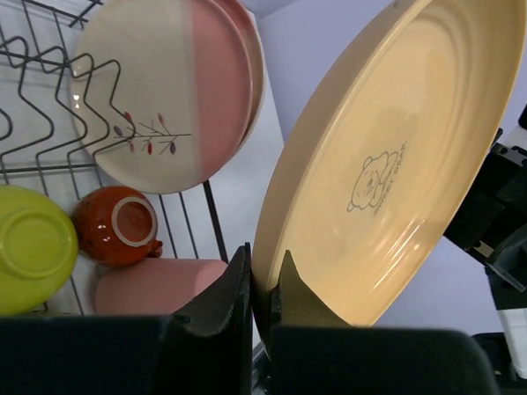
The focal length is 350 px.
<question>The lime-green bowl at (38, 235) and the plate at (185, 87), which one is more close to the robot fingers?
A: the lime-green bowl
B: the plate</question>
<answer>A: the lime-green bowl</answer>
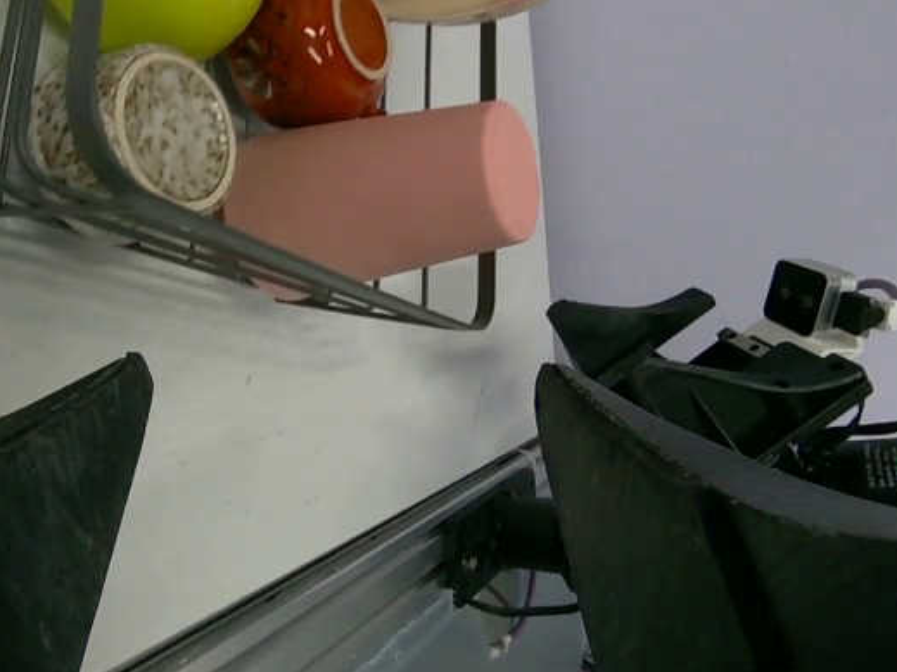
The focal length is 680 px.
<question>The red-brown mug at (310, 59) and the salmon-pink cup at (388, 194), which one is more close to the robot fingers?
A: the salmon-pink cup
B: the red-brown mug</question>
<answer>A: the salmon-pink cup</answer>
